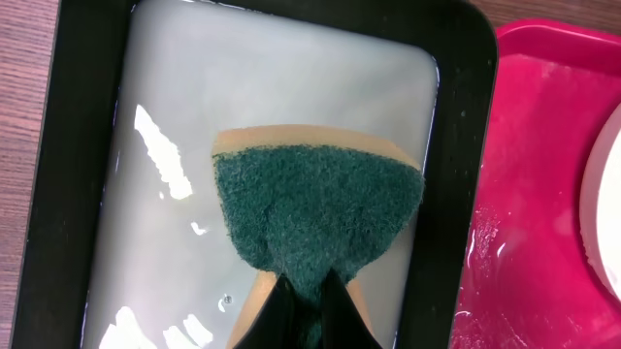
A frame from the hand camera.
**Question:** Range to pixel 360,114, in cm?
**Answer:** Maybe 18 cm.

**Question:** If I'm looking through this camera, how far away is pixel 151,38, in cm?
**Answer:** Pixel 151,38 sits about 17 cm away.

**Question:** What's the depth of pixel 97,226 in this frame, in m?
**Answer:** Pixel 97,226 sits about 0.16 m away.

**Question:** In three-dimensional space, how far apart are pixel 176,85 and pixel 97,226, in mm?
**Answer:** That's roughly 85 mm.

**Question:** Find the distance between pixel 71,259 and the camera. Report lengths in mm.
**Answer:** Roughly 148 mm from the viewpoint.

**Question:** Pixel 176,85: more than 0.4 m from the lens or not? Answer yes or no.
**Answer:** No

